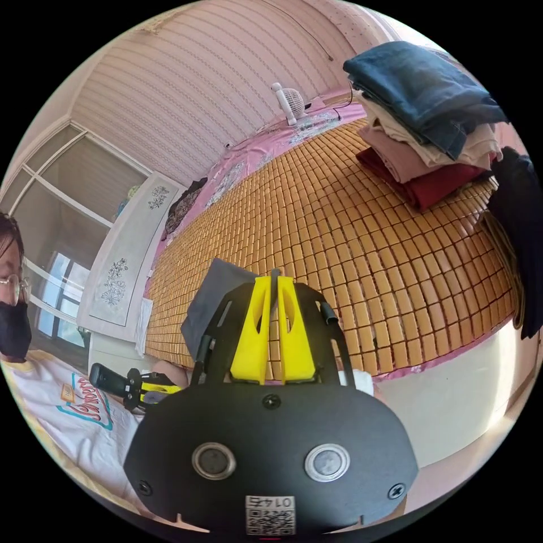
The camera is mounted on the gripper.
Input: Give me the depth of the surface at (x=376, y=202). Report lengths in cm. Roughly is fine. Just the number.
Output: 27
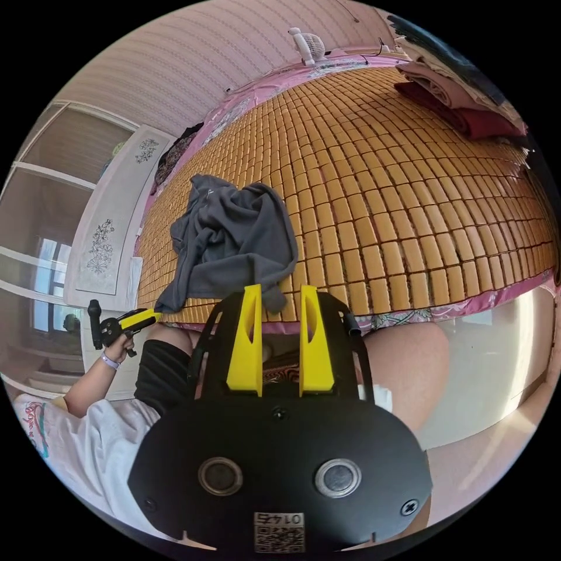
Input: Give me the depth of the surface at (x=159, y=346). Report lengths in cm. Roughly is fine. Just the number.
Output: 40
